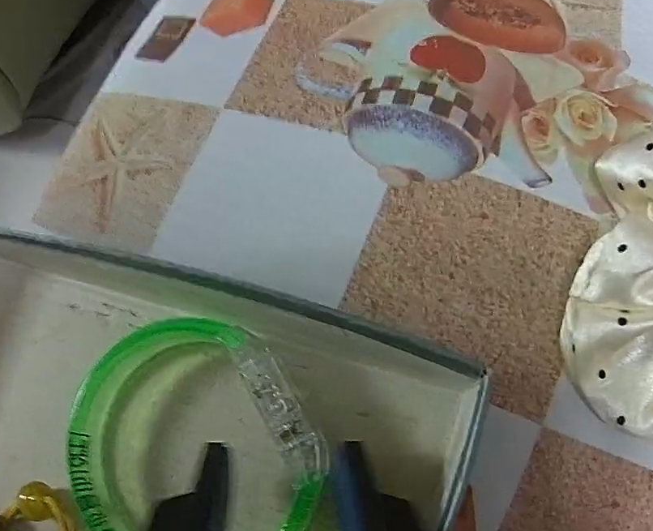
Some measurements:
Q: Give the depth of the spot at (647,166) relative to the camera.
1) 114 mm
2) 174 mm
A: 1)
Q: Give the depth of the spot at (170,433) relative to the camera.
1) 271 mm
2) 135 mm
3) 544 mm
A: 2)
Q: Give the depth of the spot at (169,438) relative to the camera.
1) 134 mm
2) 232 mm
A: 1)
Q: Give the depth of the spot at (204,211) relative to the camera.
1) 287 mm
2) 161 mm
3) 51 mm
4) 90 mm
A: 2)
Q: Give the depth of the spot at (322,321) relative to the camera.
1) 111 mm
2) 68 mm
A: 1)
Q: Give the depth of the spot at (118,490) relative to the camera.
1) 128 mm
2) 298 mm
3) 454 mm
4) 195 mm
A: 1)
